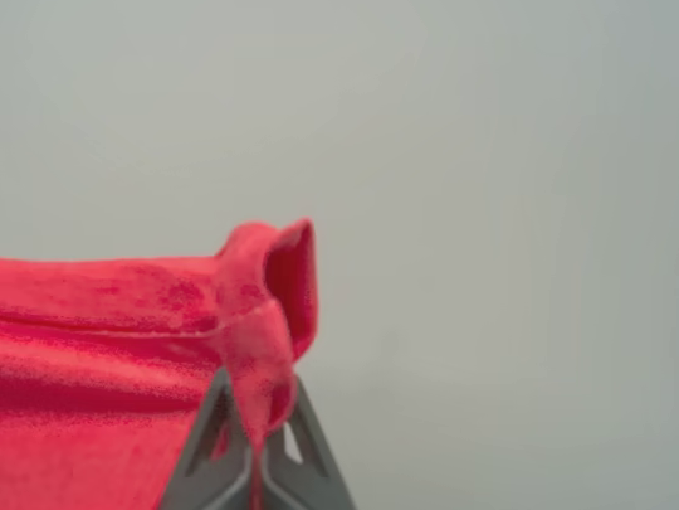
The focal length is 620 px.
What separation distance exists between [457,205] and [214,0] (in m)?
0.232

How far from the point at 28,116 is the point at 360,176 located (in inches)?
11.19

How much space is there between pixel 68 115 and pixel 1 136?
0.073 metres

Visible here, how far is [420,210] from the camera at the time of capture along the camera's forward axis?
49.9cm

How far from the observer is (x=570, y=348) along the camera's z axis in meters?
0.537

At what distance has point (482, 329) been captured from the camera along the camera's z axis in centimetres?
53.9

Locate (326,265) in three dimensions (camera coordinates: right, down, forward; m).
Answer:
(-0.012, 0.009, 0.527)

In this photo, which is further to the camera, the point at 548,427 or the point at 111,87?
the point at 548,427

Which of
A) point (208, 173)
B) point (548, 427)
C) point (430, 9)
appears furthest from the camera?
point (548, 427)

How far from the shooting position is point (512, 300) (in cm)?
52.4

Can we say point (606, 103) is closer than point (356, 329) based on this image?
Yes

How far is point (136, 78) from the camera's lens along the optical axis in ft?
1.570

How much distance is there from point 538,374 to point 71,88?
0.457 metres

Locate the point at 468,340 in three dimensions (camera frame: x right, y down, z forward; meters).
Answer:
(0.107, 0.074, 0.545)

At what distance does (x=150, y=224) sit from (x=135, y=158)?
60 millimetres

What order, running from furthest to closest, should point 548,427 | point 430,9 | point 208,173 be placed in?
point 548,427, point 208,173, point 430,9

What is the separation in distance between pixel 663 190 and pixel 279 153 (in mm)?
270

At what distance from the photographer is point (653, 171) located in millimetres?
467

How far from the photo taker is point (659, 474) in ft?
1.916

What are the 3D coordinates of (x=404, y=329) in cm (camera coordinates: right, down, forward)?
(5.5, 6.5, 54.9)

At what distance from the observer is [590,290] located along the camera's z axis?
0.512 metres

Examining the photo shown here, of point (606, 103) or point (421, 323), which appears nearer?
point (606, 103)

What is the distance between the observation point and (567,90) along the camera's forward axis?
451 millimetres
